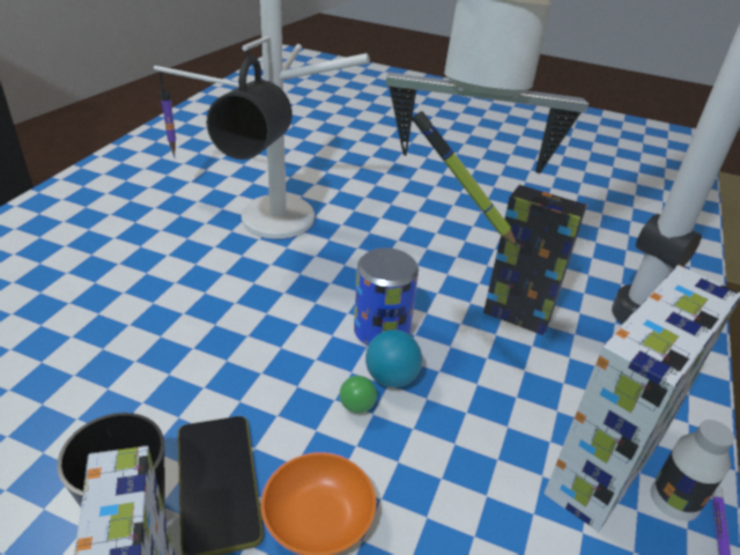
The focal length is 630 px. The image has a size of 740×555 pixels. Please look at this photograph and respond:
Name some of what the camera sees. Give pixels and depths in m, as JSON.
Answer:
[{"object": "bottle", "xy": [693, 471], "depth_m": 0.588}, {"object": "ball", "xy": [393, 359], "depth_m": 0.702}, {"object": "bowl", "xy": [318, 504], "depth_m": 0.614}, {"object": "pencil", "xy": [463, 175], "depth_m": 0.424}]

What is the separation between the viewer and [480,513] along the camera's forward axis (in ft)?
2.039

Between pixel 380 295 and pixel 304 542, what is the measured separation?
0.281m

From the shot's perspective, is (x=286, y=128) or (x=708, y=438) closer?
(x=708, y=438)

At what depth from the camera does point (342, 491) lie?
0.624 metres

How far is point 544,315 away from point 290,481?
38.8 centimetres

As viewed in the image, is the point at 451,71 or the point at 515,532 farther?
the point at 515,532

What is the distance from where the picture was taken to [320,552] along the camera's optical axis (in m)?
0.551

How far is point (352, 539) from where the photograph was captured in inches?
22.68

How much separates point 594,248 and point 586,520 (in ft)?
1.643

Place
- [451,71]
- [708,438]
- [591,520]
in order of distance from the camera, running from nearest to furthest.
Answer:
[451,71]
[708,438]
[591,520]

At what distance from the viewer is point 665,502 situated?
2.059 ft

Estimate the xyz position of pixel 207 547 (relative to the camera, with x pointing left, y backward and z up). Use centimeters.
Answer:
(14.7, -56.9, -24.4)

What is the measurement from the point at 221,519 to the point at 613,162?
100.7cm

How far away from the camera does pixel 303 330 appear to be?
0.813 m

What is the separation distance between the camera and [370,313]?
0.758 metres

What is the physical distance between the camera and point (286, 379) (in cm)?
74.4

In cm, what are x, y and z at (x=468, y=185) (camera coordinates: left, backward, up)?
(-6.7, -42.8, 6.2)
